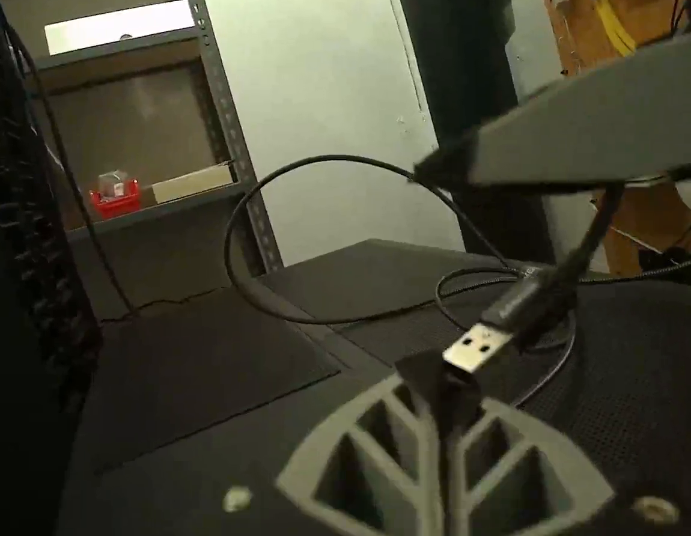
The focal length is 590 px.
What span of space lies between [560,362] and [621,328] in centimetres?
4.4

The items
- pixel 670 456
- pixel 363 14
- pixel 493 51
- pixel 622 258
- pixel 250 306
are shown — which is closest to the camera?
pixel 670 456

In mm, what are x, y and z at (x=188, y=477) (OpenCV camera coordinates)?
(-71, 93, 270)

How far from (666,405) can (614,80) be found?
14.5 cm

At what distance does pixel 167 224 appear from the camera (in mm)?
1654

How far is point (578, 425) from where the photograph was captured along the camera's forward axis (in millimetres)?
209

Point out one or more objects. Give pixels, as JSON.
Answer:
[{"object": "cable", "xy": [523, 298]}]

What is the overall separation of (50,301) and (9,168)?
130mm

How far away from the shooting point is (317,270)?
643 mm

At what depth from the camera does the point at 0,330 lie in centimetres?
42.7

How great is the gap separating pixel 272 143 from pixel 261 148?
0.034 metres

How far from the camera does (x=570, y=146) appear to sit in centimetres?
11.1

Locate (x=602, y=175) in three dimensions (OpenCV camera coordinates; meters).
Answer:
(0.051, -0.018, 0.110)

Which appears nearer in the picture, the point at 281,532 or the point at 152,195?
the point at 281,532

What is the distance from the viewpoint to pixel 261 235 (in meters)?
1.454

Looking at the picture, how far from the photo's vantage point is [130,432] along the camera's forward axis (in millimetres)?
341

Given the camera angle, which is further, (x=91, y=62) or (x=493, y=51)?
(x=493, y=51)

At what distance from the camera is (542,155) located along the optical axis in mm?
114
